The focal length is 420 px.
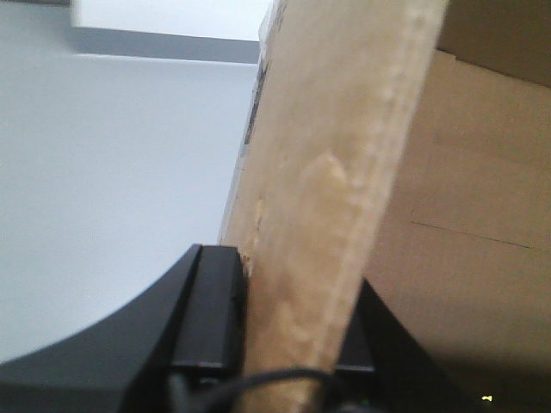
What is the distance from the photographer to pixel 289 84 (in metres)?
0.120

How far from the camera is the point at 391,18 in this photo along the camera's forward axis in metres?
0.061

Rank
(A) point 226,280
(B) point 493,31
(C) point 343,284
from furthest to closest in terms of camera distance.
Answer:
(B) point 493,31, (A) point 226,280, (C) point 343,284

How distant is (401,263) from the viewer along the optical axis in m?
0.336

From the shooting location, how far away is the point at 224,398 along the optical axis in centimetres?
6.6

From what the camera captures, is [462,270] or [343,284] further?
[462,270]

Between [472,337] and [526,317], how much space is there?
0.052 metres

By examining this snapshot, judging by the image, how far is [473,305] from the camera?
1.097 feet

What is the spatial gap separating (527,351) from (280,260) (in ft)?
1.165

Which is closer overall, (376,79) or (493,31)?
(376,79)

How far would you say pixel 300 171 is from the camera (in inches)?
3.27

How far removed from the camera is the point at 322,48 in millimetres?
93

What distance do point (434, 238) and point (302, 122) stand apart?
0.278 meters

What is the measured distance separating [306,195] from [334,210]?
0.041ft

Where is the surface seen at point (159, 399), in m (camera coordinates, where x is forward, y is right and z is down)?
(0.066, -0.016, 0.033)

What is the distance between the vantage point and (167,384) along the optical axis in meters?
0.069

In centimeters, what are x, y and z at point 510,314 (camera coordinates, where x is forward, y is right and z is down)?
(34.1, 19.5, 10.1)

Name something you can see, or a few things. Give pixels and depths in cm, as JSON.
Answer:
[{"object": "box", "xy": [337, 171], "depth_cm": 6.6}]
